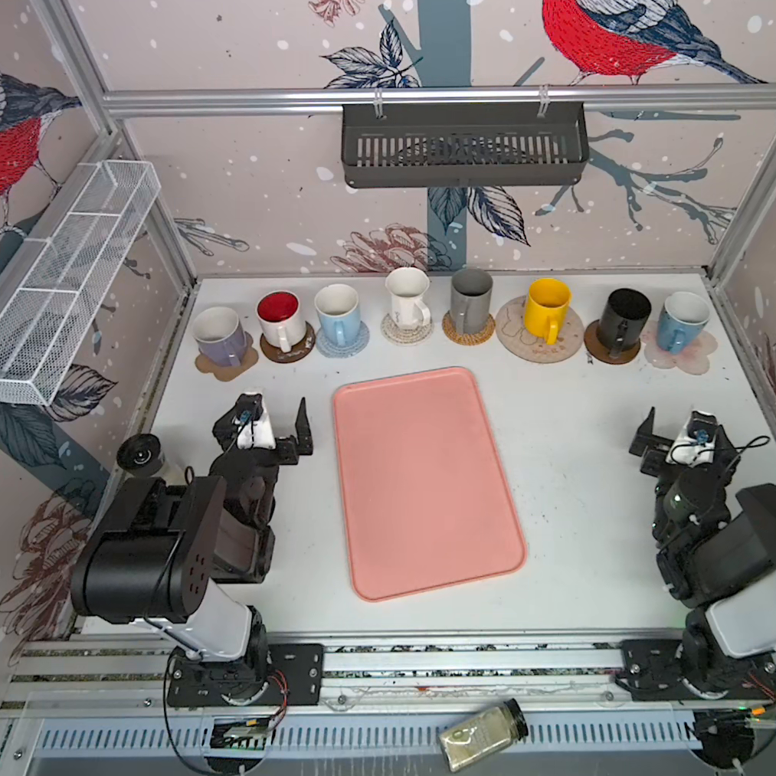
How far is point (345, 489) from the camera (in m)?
0.911
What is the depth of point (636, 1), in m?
0.865
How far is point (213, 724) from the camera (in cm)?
71.5
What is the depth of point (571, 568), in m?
0.837
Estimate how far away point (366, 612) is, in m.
0.808
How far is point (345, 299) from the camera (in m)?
1.075
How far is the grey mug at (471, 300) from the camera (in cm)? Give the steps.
Physical size ≈ 13.0 cm
Opposite edges: (471, 267), (471, 334)
Size in the image = 334 - 267 = 67 px
Focal length ≈ 560 px
Distance = focal length * physical size / size in the image = 560 * 13.0 / 67 = 108.7 cm
